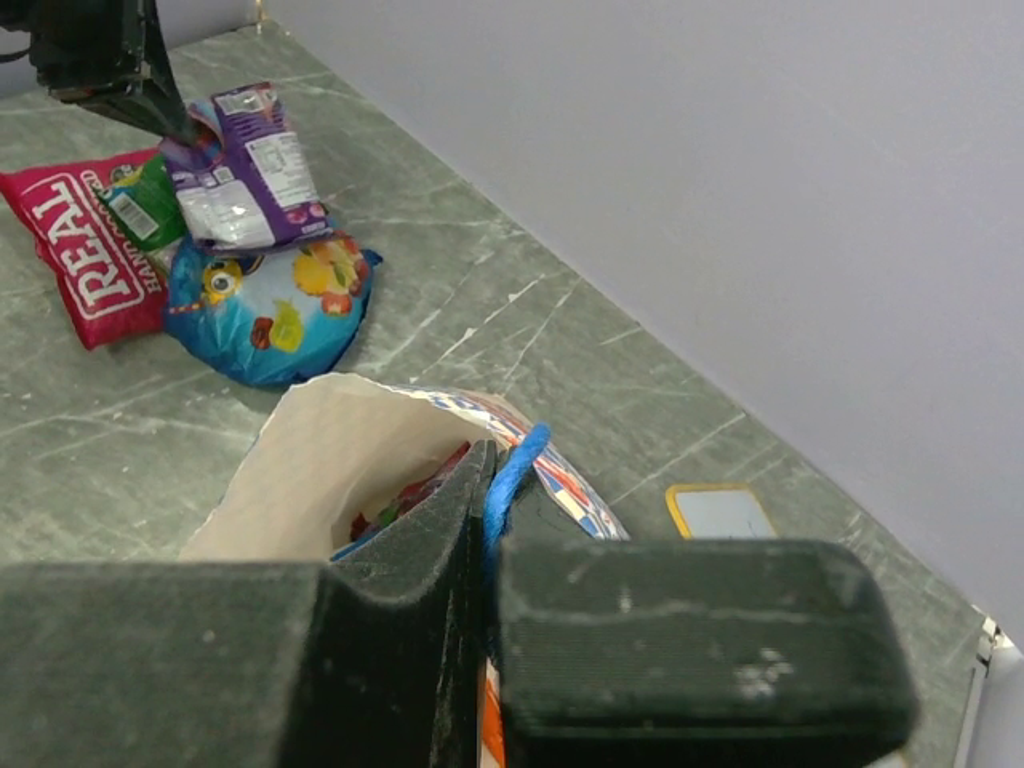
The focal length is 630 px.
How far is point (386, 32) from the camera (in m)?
0.72
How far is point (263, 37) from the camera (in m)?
0.79
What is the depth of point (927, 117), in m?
0.45
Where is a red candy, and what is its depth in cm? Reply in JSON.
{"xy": [112, 292], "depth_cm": 51.5}
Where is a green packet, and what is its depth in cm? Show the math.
Pixel: (140, 200)
Endpoints: (128, 174), (171, 242)
Span in pixels = √((171 - 128)² + (242 - 174)²) = 80 px
Actual span ≈ 6.4 cm
Distance = focal length · actual span / span in pixels = 630 · 6.4 / 80 = 50.4 cm
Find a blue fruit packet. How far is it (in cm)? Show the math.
Pixel: (268, 319)
Endpoints: (165, 314), (364, 307)
Span in pixels = √((364 - 165)² + (314 - 307)²) = 199 px
Actual span ≈ 16.7 cm
Distance = focal length · actual span / span in pixels = 630 · 16.7 / 199 = 52.9 cm
